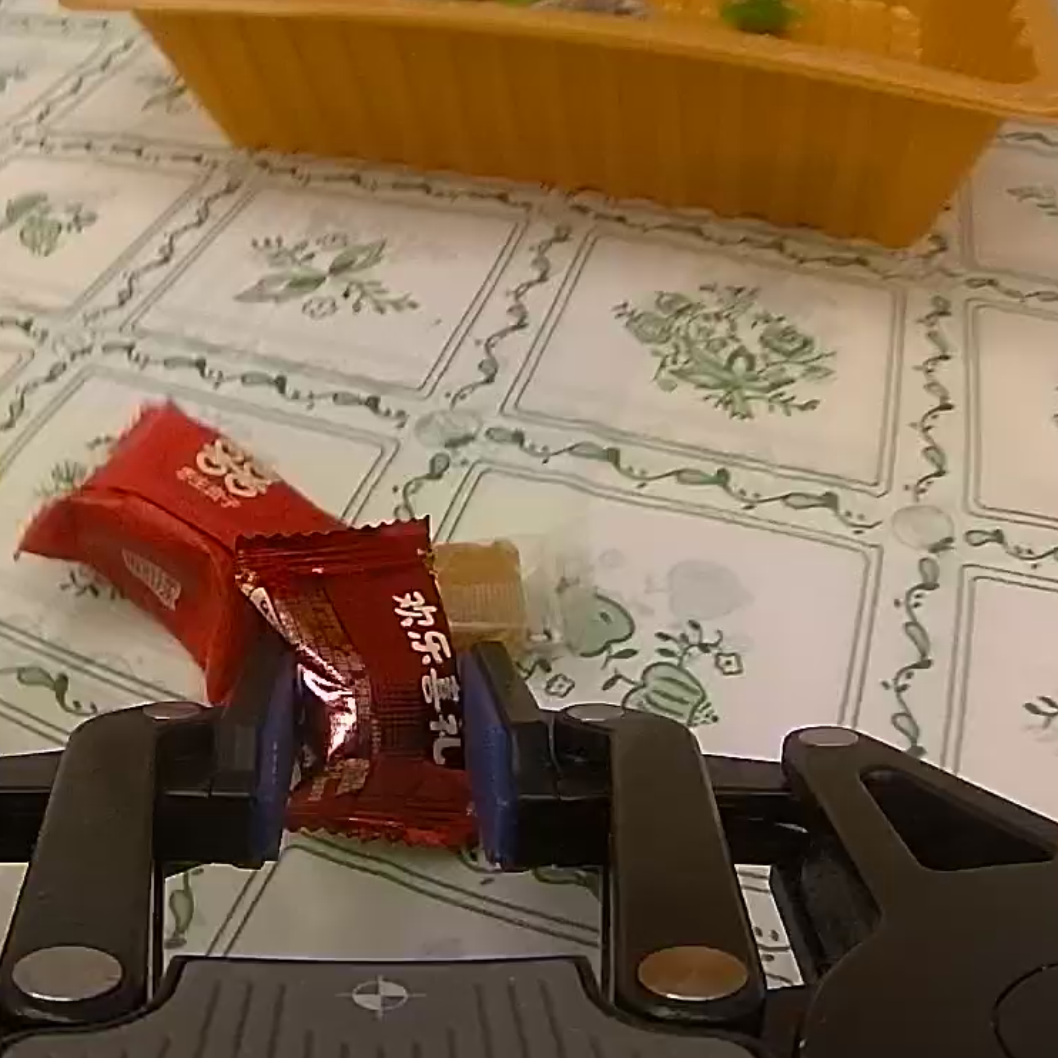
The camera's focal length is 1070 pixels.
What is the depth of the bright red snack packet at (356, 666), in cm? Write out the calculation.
Physical span: about 4.4 cm
Endpoints: (328, 531), (393, 840)
Span in the image = sqrt((393 - 328)^2 + (840 - 531)^2) = 316 px
Depth = focal length * physical span / span in the image = 1070 * 4.4 / 316 = 14.9 cm
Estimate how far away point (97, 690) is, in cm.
18.6
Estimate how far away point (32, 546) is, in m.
0.193
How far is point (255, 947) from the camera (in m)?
0.147
